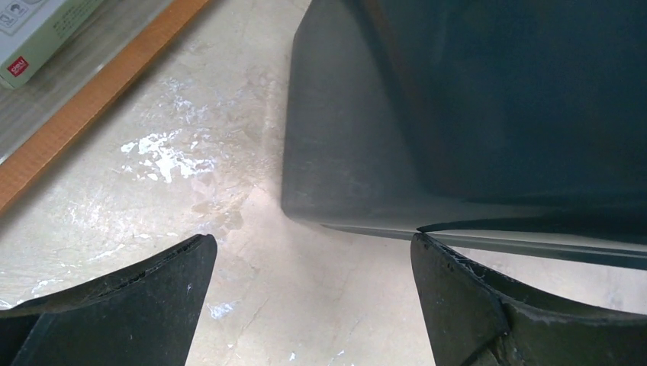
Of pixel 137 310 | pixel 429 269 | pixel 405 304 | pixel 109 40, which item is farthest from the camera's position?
pixel 405 304

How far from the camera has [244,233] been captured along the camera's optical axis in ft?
1.06

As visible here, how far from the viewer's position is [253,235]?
1.070 feet

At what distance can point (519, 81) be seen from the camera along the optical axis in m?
0.12

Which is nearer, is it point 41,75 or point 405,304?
point 41,75

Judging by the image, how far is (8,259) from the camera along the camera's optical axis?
0.809ft

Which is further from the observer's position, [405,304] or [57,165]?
[405,304]

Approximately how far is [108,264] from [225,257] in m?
0.10

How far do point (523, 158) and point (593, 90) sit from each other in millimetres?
28

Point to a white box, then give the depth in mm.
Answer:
(30, 38), 223 mm

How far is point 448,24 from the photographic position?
0.15m

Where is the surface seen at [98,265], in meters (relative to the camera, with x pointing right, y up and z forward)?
(-0.190, -0.066, 0.269)

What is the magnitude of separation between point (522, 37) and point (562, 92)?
0.03 metres

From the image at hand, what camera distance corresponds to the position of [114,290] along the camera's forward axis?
0.08 metres

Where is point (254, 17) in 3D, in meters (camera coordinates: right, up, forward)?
(-0.079, 0.182, 0.351)

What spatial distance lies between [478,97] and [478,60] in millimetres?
16

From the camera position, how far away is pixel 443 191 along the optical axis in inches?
5.43

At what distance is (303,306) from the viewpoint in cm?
33.9
